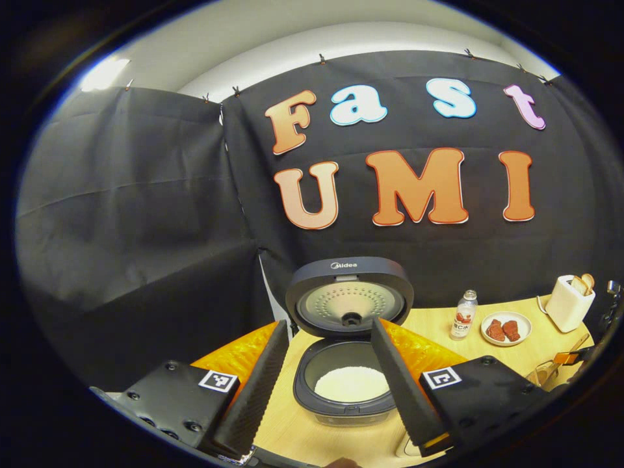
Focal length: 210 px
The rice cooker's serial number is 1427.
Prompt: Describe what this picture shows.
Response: A fisheye view shows a two-fingered gripper in front of an open rice cooker on a wooden table, with a bottle, a plate of food and a toaster to the right and colourful letters on a black curtain behind.

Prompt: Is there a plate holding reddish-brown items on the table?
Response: Yes, a white plate with reddish-brown items is on the table.

Prompt: How far into the scene is the rice cooker at <348, 383>, counting from the camera? Use metres. Tell me briefly.
Response: 0.372 meters, roughly.

Prompt: What's the depth to the surface at <243, 217>? Use metres. Tell me briefly.
Response: Depth: 1.094 meters.

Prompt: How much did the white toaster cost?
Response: The photo doesn't show what the toaster cost, so I can't tell.

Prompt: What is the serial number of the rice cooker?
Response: It is 1427.

